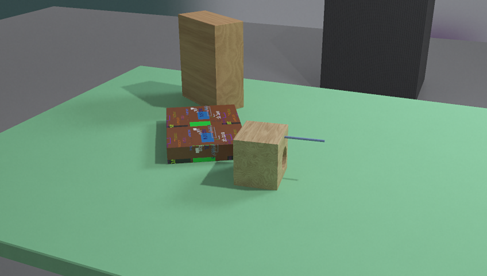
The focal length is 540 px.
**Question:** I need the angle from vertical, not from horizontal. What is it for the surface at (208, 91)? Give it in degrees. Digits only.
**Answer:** 0

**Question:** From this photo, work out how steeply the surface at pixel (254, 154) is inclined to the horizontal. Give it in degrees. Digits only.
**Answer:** 90

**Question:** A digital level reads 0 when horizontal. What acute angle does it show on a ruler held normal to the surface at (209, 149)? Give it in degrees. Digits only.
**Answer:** 0

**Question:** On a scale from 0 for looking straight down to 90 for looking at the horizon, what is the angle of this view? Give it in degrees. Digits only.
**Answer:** 66

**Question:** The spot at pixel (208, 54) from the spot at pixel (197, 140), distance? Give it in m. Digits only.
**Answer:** 0.261

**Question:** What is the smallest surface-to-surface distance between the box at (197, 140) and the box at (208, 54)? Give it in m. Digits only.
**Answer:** 0.031

